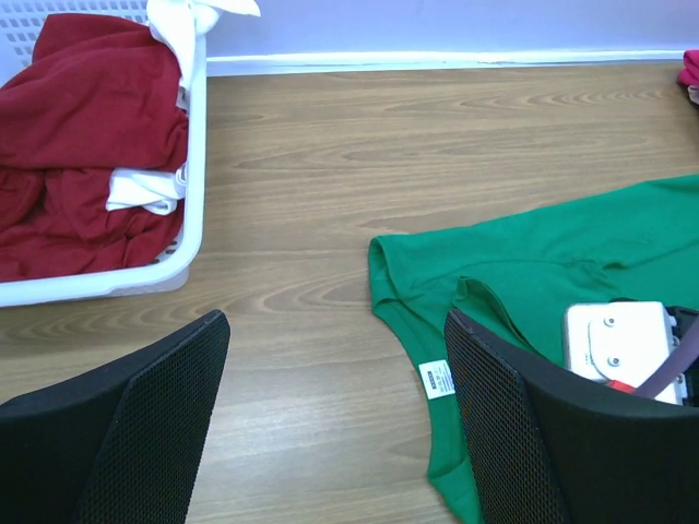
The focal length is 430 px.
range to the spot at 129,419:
8.5 cm
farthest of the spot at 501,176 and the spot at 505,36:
the spot at 505,36
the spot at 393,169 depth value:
48.7 cm
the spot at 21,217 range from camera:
37.3 cm
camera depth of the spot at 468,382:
12.3 cm
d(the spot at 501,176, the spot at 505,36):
22.4 cm
